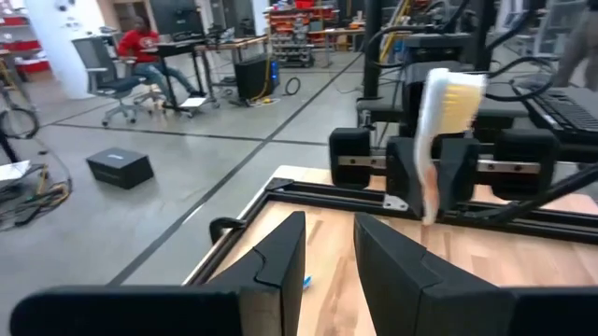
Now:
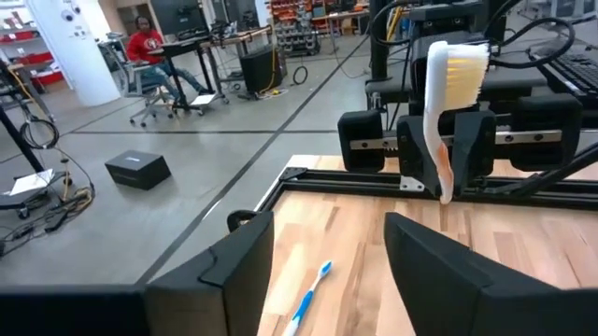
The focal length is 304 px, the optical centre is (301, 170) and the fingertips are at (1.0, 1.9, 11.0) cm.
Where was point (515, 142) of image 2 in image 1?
[496, 170]
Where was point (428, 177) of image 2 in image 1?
[412, 198]
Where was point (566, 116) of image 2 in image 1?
[544, 150]
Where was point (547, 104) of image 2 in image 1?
[528, 137]
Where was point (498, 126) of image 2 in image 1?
[481, 154]
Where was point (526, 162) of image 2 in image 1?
[506, 191]
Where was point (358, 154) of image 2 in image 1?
[345, 170]
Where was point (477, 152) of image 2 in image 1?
[462, 177]
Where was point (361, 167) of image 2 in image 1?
[347, 183]
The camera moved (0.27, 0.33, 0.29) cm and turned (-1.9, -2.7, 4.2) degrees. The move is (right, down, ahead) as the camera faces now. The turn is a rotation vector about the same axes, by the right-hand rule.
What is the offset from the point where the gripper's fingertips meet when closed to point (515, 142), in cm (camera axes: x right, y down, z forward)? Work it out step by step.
In image 1: (496, 170)
Lens distortion: small
Without the rotation = (496, 170) rotated by (1.9, 2.7, -4.2) degrees = (516, 144)
Disparity in y = 144 - 142 = 2 px, too small to triangulate
Estimated depth ≈ 24.3 cm
Right of the camera ≈ 17.3 cm
Down from the camera ≈ -2.3 cm
Offset = (right, down, depth) - fingertips = (17.3, -2.3, 24.3) - (1.0, 1.9, 11.0) = (16.3, -4.2, 13.3) cm
Is that point where the fingertips would close? no
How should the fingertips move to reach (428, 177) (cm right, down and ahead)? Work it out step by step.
In image 1: (412, 198)
Lens distortion: small
Without the rotation = (412, 198) rotated by (1.9, 2.7, -4.2) degrees = (430, 179)
Disparity in x = 430 - 428 = 2 px, too small to triangulate
Estimated depth ≈ 22.5 cm
Right of the camera = (x - centre x) * depth / focal length = (428 - 301) * 22.5 / 304 = 9.4 cm
Down from the camera = (y - centre y) * depth / focal length = (177 - 170) * 22.5 / 304 = 0.5 cm
Offset = (right, down, depth) - fingertips = (9.4, 0.5, 22.5) - (1.0, 1.9, 11.0) = (8.4, -1.4, 11.5) cm
Is that point where the fingertips would close? no
